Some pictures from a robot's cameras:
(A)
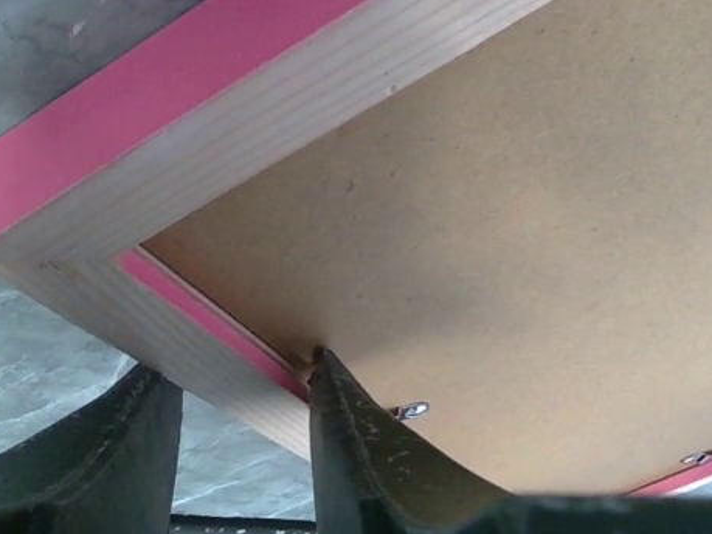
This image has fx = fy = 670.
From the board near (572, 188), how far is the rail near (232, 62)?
7.7cm.

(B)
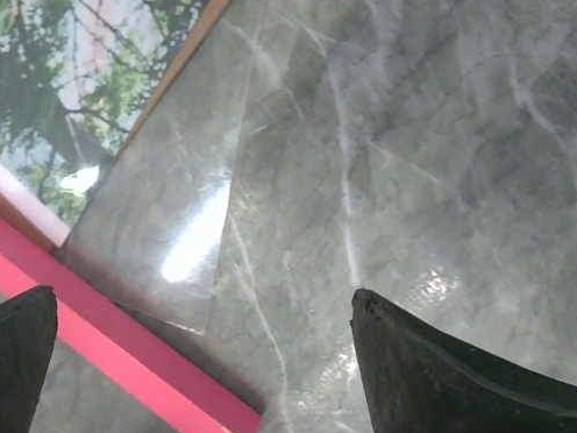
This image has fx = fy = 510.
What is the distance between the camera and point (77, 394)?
26.9cm.

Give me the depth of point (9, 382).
10.7cm.

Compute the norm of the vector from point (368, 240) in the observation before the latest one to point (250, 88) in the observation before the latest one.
5.1cm.

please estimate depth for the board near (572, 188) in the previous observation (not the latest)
13.2cm.

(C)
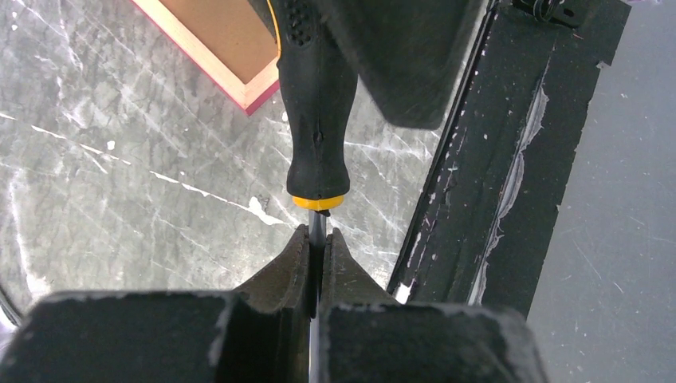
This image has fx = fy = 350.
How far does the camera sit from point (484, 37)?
31.8cm.

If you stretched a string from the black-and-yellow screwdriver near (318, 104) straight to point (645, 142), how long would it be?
38.3cm.

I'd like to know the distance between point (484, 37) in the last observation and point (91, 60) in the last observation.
34.3cm.

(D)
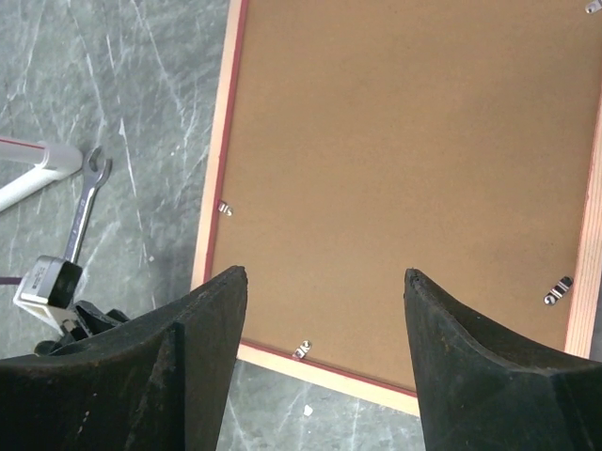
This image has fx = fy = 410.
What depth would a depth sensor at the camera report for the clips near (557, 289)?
27.7cm.

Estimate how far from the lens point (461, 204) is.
31.0cm.

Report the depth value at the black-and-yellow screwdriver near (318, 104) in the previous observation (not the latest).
8.9cm.

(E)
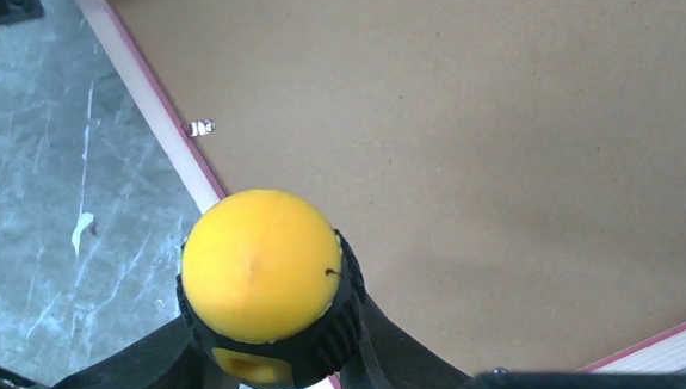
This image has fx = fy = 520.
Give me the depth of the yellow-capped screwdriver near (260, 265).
7.9cm.

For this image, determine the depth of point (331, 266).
8.5cm.

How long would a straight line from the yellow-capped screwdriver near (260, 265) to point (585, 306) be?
20.7cm.

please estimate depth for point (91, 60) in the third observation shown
27.9cm.

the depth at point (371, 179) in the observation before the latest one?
34.4cm.

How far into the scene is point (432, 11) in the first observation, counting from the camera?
7.8cm.

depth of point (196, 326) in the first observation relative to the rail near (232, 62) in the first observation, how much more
3.8cm.

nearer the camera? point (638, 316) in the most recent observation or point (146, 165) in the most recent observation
Point (638, 316) in the most recent observation.

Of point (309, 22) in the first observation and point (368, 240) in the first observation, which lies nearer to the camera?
Point (309, 22) in the first observation.

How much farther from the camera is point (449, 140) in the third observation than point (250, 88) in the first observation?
23.0cm.

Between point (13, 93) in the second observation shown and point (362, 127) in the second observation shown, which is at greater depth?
Point (13, 93) in the second observation shown.

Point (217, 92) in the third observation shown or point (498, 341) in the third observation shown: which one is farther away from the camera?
Point (217, 92) in the third observation shown.

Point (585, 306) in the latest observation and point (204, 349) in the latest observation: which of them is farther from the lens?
Point (585, 306) in the latest observation.

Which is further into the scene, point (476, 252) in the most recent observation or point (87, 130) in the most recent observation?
Point (87, 130) in the most recent observation.

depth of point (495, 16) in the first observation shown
8.2cm.

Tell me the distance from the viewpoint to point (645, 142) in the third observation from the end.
32.5cm.

